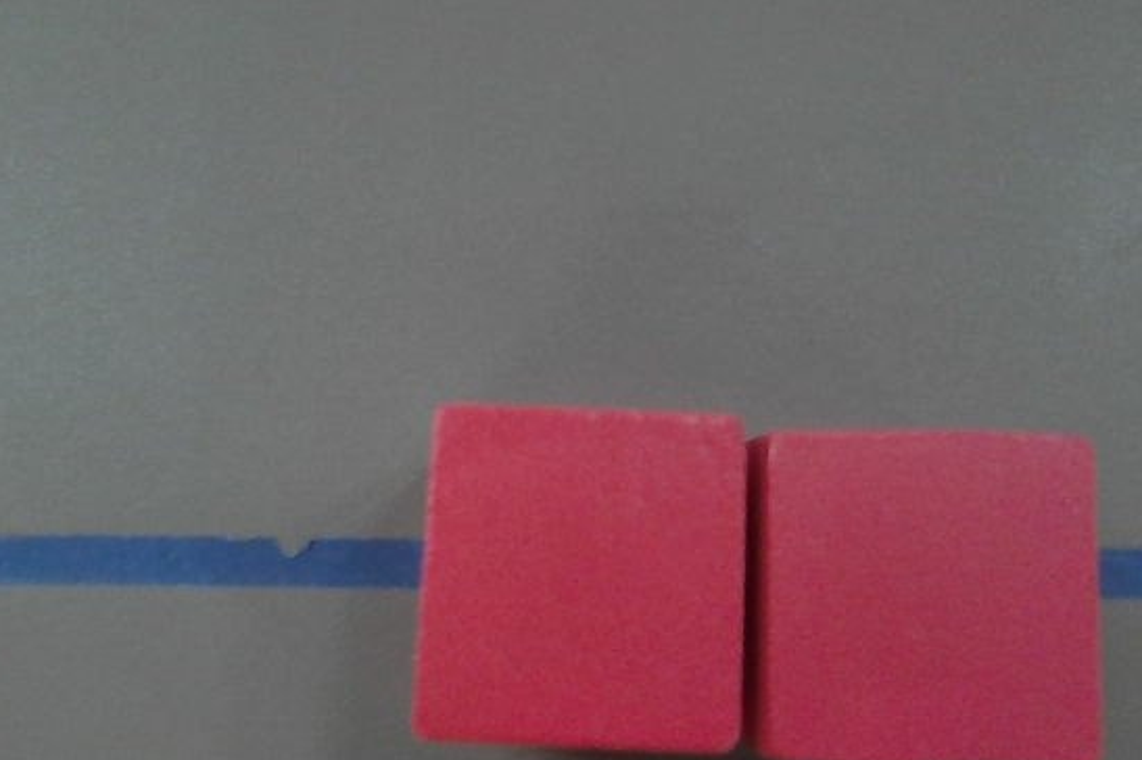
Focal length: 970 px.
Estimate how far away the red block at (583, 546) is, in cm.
14.7
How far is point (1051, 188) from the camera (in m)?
0.207
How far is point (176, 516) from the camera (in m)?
0.197
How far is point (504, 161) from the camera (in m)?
0.207
